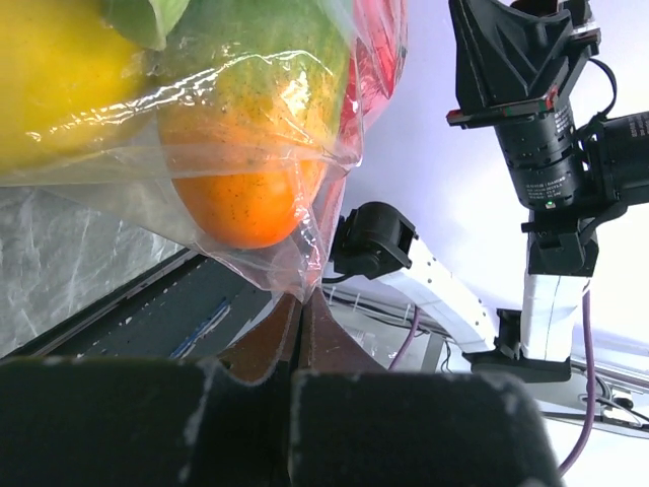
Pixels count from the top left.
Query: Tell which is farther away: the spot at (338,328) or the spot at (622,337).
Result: Looks like the spot at (622,337).
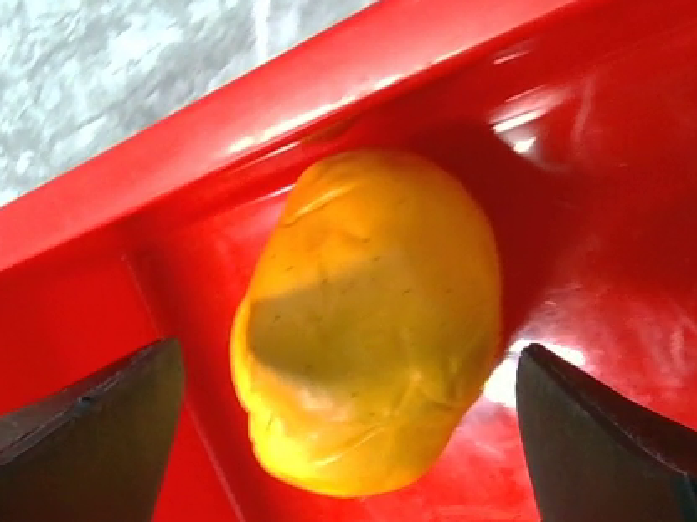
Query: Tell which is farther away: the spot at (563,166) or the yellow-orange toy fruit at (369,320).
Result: Looks like the spot at (563,166).
